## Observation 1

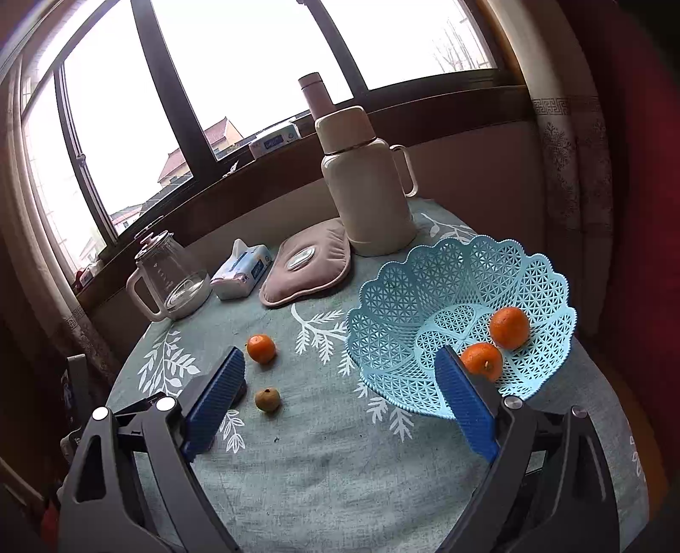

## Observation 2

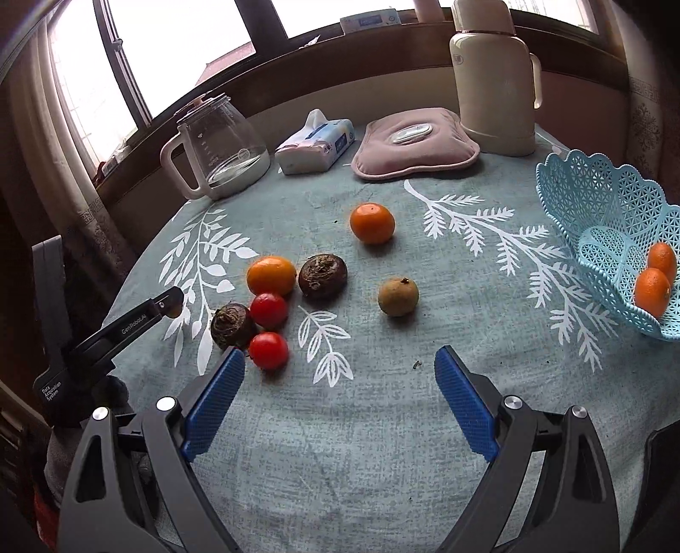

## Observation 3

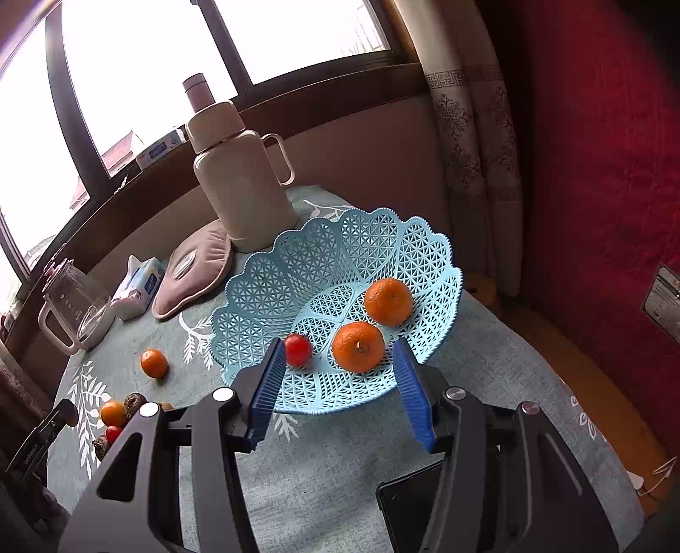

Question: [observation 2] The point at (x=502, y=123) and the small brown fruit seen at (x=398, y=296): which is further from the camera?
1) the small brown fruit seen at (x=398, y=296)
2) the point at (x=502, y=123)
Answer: 2

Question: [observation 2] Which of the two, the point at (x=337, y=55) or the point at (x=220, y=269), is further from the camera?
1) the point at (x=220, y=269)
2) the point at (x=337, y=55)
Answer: 2

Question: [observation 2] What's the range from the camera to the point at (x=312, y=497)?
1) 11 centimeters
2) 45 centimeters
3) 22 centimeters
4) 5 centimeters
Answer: 1

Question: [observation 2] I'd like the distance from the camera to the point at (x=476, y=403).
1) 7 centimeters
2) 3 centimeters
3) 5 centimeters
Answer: 1

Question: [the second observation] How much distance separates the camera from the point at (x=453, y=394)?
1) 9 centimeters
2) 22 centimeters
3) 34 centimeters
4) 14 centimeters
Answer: 1

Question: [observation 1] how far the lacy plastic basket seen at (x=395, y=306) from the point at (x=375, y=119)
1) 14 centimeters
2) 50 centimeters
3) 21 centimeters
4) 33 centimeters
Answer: 2

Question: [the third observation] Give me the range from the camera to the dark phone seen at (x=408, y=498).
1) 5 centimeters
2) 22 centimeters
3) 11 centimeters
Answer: 3

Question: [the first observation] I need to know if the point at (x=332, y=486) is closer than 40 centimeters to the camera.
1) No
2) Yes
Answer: 2

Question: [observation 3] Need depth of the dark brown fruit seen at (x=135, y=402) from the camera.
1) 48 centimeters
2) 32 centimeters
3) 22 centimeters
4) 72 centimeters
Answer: 3

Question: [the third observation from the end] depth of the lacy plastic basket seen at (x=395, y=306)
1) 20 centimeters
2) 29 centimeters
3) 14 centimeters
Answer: 2

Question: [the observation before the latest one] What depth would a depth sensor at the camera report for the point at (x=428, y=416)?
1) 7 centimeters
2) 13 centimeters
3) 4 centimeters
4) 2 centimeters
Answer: 2

